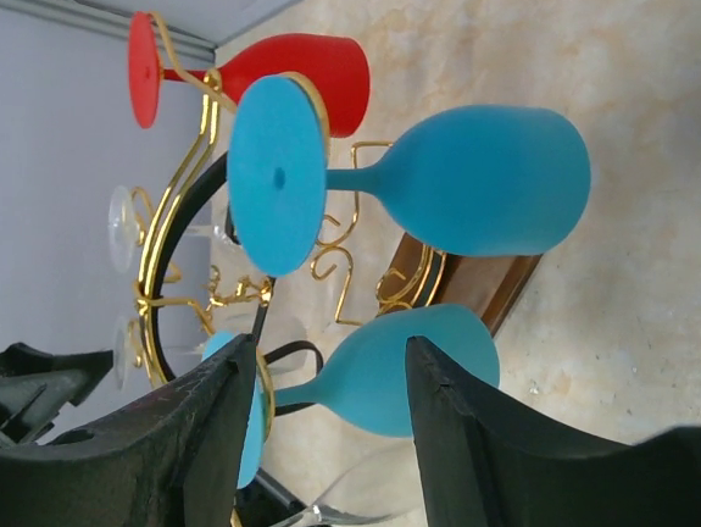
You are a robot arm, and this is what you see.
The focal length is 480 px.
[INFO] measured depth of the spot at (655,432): 33.8 cm
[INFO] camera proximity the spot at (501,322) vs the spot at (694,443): the spot at (694,443)
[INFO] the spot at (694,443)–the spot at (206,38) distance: 96.9 cm
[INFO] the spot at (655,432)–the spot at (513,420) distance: 33.5 cm
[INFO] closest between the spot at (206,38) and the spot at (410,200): the spot at (410,200)
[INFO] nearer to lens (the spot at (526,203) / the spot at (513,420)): the spot at (513,420)
